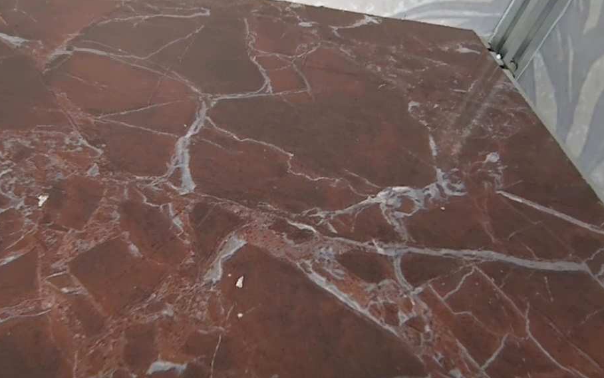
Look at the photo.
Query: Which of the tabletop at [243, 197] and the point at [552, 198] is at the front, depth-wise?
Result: the tabletop at [243, 197]
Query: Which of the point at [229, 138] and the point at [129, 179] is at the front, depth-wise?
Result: the point at [129, 179]
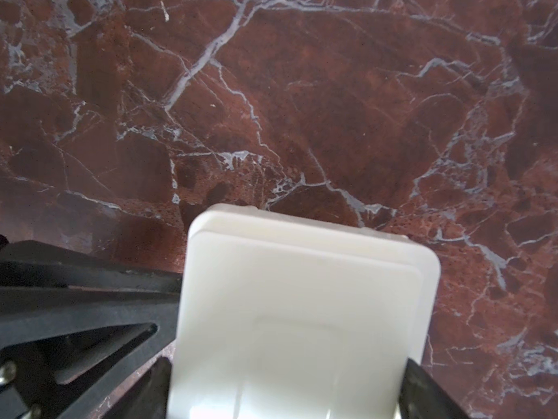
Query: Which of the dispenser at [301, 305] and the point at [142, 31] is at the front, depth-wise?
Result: the dispenser at [301, 305]
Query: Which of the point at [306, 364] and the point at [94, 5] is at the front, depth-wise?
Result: the point at [306, 364]
